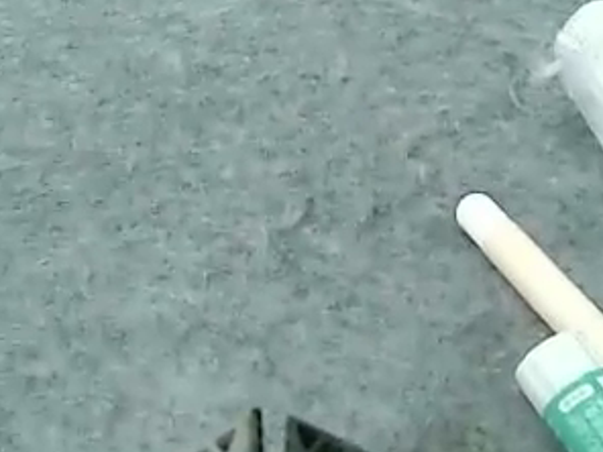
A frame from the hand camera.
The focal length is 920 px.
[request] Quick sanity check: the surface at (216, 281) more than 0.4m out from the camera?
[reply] no
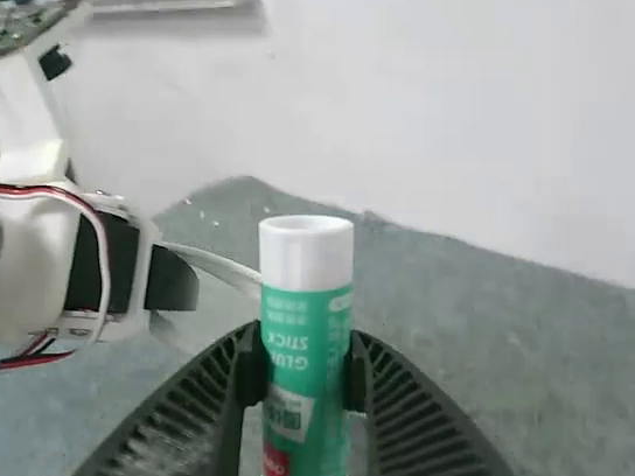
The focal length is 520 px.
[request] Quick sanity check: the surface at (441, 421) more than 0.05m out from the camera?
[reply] yes
